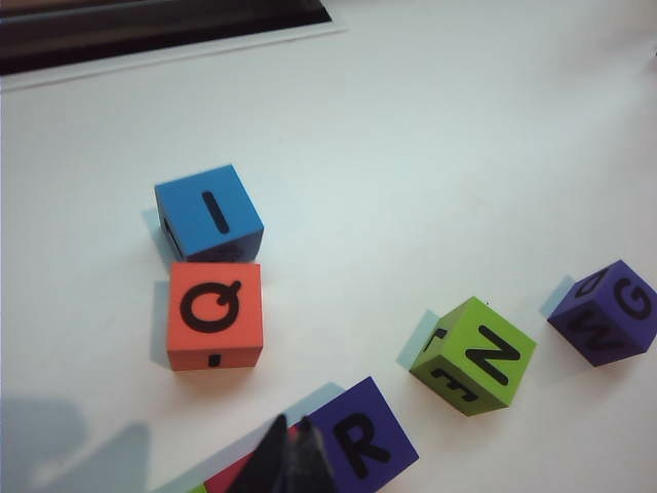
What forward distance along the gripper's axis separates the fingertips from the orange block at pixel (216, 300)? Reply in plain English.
Around 151 millimeters forward.
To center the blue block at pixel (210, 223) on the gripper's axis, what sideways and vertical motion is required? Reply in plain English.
The alignment correction needed for the blue block at pixel (210, 223) in gripper coordinates is 69 millimeters to the left and 45 millimeters down.
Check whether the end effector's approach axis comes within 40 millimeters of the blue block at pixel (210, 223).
No.
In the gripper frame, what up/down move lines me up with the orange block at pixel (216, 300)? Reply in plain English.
For the arm to point straight at the orange block at pixel (216, 300), its up/down shift in the gripper's own frame is 74 millimeters down.
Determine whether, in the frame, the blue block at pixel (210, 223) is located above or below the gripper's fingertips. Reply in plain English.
The blue block at pixel (210, 223) appears above the gripper's fingertips in the frame.
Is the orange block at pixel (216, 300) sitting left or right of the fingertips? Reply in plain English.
Left, judging by the image.
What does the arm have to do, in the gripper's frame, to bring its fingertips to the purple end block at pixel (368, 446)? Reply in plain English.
25 millimeters to the right, 134 millimeters down and 103 millimeters forward to get there.
